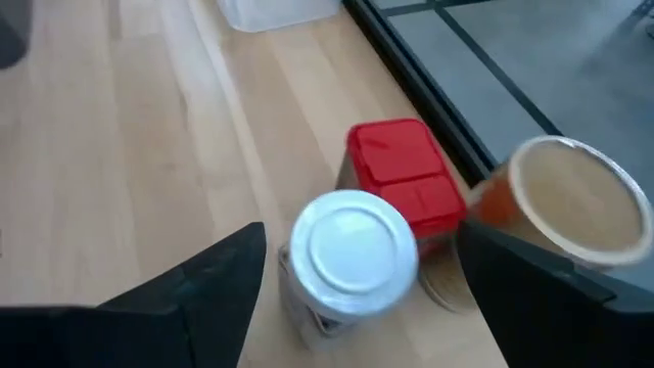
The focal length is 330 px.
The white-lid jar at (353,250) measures forty-four millimetres across.
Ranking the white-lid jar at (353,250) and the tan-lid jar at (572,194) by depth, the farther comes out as the tan-lid jar.
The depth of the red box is one hundred fifty-six millimetres.
